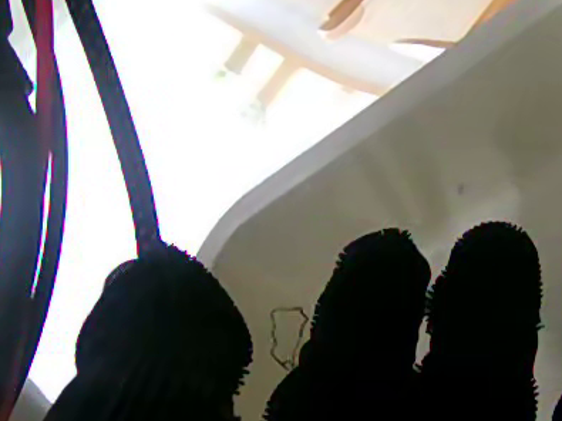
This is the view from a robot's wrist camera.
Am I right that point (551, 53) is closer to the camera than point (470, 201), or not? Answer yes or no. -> Yes
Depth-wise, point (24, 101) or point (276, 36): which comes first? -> Point (24, 101)
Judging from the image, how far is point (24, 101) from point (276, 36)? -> Around 62.9 cm
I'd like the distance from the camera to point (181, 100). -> Around 79.3 cm
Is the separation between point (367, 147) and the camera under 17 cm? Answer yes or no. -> No
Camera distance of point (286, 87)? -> Around 73.0 cm
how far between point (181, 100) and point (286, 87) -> Around 11.9 cm
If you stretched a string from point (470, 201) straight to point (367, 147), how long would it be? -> Around 3.6 cm
